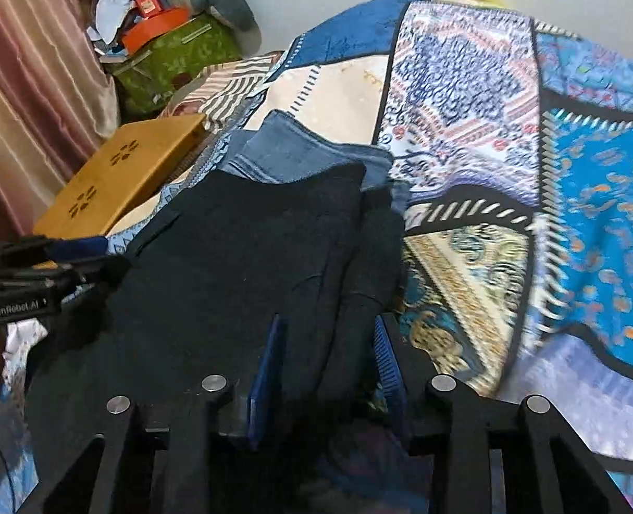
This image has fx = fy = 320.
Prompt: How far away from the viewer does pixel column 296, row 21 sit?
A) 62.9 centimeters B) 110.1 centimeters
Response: B

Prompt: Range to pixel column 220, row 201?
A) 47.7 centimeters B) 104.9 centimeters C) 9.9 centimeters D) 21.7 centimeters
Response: D

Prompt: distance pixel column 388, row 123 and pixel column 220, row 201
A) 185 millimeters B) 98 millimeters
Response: A

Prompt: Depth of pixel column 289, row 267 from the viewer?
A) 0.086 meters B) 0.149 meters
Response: B

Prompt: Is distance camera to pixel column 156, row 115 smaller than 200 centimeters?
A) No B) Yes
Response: B

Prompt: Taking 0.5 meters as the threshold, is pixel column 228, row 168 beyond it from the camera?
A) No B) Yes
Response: A

